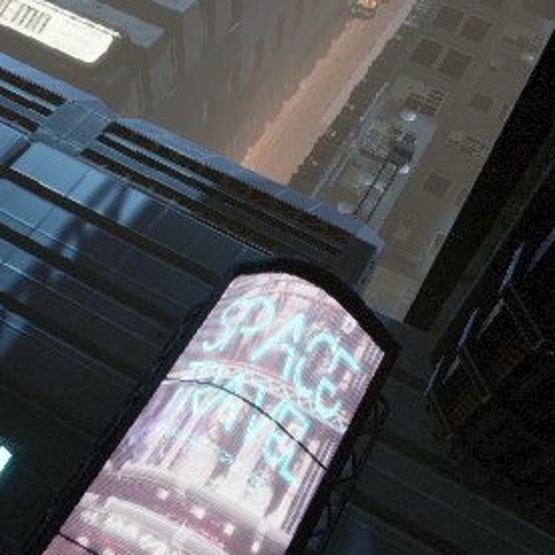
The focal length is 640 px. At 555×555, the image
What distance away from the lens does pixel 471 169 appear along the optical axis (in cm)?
2857

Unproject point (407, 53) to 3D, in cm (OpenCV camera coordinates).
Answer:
(603, -1045, 2992)

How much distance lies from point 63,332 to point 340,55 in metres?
69.5

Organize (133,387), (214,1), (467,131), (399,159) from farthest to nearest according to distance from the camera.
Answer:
1. (214,1)
2. (467,131)
3. (399,159)
4. (133,387)

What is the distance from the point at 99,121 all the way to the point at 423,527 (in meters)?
8.84

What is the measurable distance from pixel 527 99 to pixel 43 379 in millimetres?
6944

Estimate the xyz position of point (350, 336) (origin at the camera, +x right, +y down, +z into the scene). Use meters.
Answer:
(1.09, 0.87, 9.54)

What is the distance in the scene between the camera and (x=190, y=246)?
33.3 feet

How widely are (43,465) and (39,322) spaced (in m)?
2.11

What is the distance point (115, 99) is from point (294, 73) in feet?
80.5

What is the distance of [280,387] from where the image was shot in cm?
926

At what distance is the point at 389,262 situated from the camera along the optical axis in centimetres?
2562

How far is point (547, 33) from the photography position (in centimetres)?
3410

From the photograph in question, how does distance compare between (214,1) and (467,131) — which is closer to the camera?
(467,131)

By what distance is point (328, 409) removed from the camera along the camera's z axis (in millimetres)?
9074

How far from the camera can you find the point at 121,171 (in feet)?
38.6

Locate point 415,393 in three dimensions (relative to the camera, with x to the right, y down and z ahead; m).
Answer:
(1.96, 1.64, 9.17)

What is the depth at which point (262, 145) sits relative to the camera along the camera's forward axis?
210 feet

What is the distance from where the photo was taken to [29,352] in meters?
9.01

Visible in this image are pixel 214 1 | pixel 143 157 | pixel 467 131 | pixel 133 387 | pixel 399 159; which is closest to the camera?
pixel 133 387

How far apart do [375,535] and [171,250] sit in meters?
5.07

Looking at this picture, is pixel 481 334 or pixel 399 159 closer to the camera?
pixel 481 334
